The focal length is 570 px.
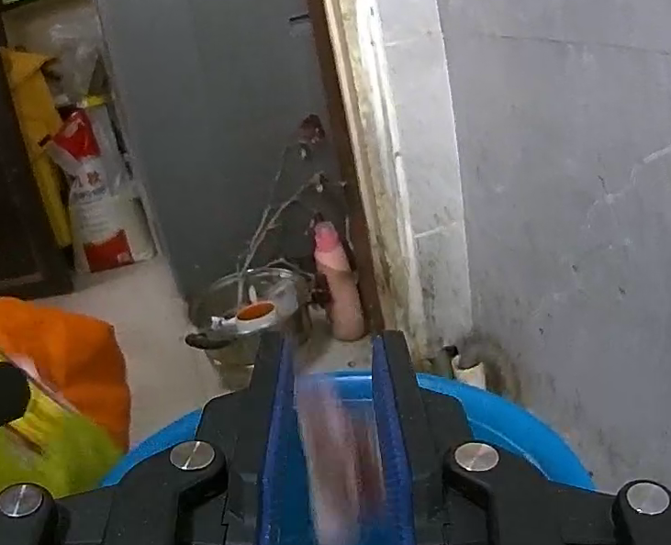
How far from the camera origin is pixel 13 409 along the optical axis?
0.502 feet

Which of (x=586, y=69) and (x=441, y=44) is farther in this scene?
(x=441, y=44)

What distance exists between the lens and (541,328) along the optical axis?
2.516 feet

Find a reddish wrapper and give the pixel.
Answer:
(343,470)

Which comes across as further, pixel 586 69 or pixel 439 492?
pixel 586 69

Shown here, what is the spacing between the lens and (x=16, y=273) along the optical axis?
1.468 m

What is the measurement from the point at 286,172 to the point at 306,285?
0.248 m

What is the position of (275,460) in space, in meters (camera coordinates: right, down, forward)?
(-0.009, 0.029, 0.083)

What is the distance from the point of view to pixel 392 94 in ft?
2.563

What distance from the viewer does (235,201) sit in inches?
45.15

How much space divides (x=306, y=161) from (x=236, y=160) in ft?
0.469

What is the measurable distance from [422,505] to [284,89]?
3.645 ft

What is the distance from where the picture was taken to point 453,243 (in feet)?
2.974

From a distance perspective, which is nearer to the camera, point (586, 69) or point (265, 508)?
point (265, 508)

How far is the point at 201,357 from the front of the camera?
3.835 ft

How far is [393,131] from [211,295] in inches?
19.82

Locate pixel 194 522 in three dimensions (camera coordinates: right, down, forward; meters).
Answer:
(-0.019, 0.035, 0.072)

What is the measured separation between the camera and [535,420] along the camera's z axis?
30.9 centimetres
